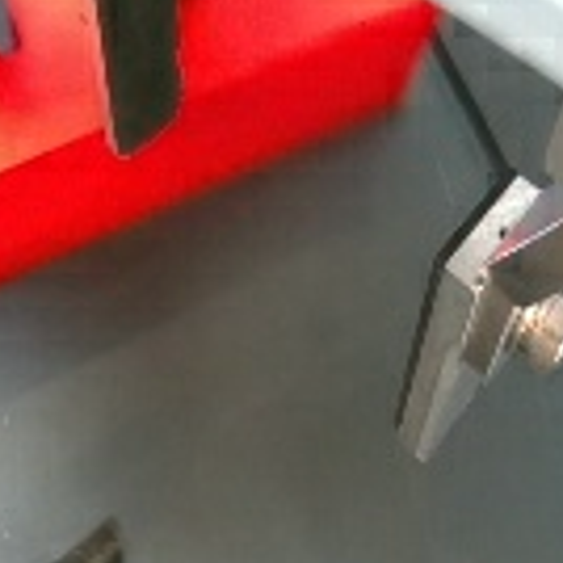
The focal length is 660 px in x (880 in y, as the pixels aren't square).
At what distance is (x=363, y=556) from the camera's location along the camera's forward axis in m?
0.232

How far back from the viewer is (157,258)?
0.836 feet

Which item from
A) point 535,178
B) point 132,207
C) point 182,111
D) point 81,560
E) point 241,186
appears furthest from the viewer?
point 535,178

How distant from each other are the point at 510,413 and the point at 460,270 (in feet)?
0.581

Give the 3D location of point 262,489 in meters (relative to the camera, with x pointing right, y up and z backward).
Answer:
(-0.007, -0.056, -0.232)

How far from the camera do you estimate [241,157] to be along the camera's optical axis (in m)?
0.270

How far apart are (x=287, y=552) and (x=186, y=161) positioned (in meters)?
0.115

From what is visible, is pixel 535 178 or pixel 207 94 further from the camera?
pixel 535 178

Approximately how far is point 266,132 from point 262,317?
5.6 centimetres

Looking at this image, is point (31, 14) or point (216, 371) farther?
point (216, 371)

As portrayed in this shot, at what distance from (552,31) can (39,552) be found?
0.194 m

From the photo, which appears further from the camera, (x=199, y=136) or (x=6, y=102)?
(x=199, y=136)

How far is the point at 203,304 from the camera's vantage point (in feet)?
0.828

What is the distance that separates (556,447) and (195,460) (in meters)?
0.147

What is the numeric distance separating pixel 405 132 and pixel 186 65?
0.388 feet

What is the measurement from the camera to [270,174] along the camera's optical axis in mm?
281

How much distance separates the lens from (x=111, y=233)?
253mm

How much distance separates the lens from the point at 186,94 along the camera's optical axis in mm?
225

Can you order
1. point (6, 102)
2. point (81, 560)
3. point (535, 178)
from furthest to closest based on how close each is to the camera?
point (535, 178)
point (6, 102)
point (81, 560)

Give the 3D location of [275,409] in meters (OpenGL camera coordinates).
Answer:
(-0.003, -0.036, -0.244)

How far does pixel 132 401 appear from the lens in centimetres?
23.2

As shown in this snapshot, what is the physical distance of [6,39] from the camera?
210mm

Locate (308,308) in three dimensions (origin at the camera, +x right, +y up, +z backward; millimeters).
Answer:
(11, -9, -263)
